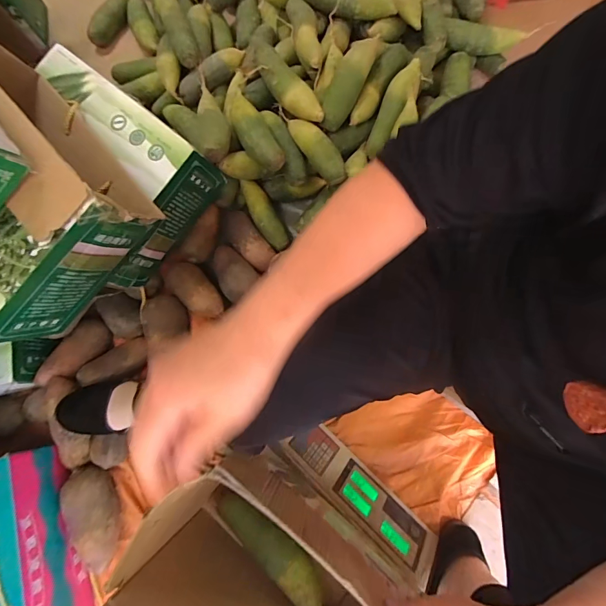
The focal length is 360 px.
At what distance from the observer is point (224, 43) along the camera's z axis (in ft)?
2.951

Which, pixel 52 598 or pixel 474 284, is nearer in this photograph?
pixel 474 284

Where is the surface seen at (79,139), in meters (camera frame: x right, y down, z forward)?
(-0.373, -0.277, 0.617)

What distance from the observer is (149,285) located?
0.757 meters

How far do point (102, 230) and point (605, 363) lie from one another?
0.544m

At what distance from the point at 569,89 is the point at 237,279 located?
2.021ft

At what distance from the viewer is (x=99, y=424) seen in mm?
666

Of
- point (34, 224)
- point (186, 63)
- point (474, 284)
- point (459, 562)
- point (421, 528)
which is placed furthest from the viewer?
point (186, 63)

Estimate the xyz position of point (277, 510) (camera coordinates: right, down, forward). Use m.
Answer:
(-0.023, 0.200, 0.366)

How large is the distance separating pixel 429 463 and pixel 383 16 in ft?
3.076

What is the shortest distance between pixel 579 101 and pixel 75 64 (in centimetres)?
78.8

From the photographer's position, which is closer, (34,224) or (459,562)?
(34,224)

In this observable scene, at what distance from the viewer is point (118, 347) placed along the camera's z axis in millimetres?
755

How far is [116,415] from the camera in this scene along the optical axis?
65.3 centimetres

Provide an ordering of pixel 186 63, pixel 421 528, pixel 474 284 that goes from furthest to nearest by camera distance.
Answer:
pixel 186 63
pixel 421 528
pixel 474 284

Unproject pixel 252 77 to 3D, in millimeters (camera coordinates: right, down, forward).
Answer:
(-103, -471, 735)

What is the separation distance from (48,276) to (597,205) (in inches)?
22.80

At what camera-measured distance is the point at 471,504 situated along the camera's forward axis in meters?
0.681

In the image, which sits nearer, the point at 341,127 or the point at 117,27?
the point at 341,127

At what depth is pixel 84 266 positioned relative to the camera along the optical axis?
1.720 ft

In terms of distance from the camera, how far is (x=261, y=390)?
253mm

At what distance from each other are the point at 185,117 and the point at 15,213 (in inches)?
16.40

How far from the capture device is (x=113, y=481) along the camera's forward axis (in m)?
0.726
